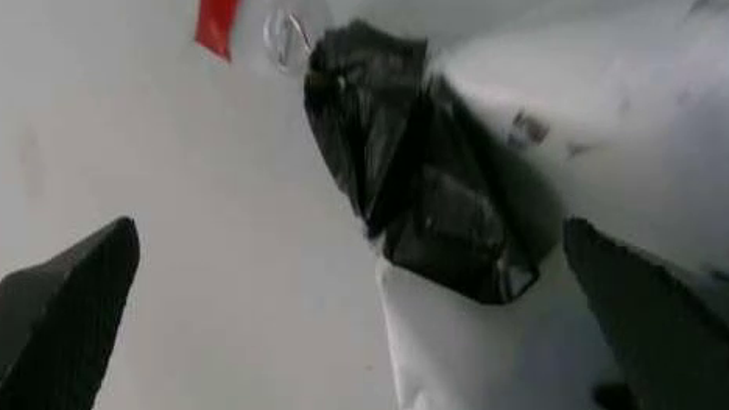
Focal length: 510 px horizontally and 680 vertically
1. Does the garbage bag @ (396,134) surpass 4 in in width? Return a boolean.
False
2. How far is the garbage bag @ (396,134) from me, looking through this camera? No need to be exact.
8 in.
